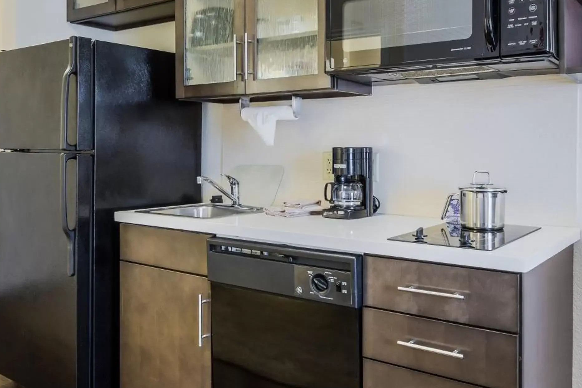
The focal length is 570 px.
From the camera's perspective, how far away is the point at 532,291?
148 centimetres

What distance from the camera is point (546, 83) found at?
197 cm

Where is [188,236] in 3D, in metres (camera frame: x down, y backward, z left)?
(0.17, -2.29, 0.40)

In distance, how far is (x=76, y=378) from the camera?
8.33ft

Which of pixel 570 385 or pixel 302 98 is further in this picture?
pixel 302 98

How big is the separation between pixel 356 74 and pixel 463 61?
467 millimetres

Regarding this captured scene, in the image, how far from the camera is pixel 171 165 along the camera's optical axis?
2.89 metres

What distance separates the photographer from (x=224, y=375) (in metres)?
2.15

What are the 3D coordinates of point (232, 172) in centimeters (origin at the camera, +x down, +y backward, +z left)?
(-11, -299, 30)

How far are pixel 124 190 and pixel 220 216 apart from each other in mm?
446

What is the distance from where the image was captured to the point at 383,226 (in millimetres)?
2034

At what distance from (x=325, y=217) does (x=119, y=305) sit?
1.05 meters

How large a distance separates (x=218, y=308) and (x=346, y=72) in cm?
100

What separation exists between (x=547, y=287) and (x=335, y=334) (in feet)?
2.16

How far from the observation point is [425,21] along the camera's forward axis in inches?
73.7

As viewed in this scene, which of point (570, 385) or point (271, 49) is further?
point (271, 49)

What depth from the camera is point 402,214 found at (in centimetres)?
237

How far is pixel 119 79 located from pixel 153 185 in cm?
51

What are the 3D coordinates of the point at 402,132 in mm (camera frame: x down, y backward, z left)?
(-260, -2352, -470)

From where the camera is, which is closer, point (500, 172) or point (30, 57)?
point (500, 172)

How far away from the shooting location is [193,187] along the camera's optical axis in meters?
3.03
